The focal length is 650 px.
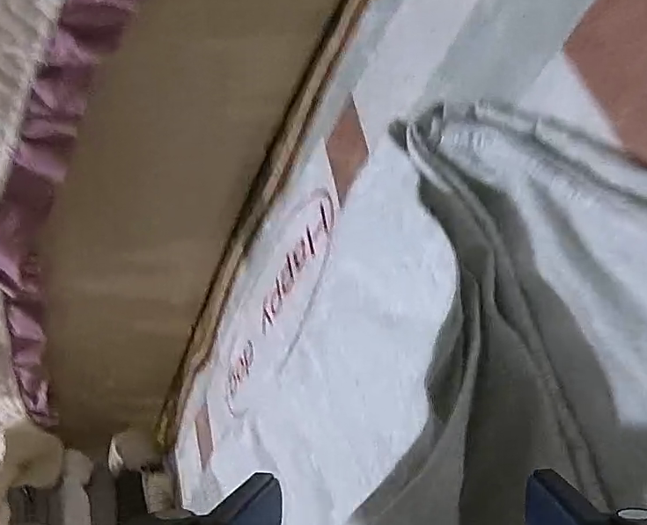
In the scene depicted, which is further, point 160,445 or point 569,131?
point 160,445

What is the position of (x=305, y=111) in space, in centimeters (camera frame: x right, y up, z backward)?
(-1.4, 10.8, -46.5)

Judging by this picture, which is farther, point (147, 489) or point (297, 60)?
point (147, 489)

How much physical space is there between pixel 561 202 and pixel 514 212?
2.0cm

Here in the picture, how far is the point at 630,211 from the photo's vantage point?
177 mm

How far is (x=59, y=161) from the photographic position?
1.546ft

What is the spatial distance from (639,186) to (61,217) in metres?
0.492

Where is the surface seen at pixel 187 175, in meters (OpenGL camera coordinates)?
(-0.114, 0.074, -0.544)

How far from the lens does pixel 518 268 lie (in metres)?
0.218

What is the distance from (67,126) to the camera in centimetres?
45.2

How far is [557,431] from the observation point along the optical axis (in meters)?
0.192

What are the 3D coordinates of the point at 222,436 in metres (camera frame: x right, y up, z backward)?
(-0.101, -0.168, -0.628)

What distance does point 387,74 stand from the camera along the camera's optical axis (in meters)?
0.355

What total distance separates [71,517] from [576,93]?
80.9 cm

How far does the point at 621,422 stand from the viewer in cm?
17.6

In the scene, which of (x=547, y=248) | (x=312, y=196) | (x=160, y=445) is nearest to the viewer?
(x=547, y=248)

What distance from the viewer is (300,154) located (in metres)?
0.474

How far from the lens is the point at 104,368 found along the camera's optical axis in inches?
31.09

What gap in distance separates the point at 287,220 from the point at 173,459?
51.3 centimetres

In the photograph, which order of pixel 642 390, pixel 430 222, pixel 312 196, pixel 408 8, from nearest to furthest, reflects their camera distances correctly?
pixel 642 390
pixel 430 222
pixel 408 8
pixel 312 196

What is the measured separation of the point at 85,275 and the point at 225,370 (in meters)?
0.171

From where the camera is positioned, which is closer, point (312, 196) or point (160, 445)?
point (312, 196)

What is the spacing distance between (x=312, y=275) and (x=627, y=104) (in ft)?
0.882
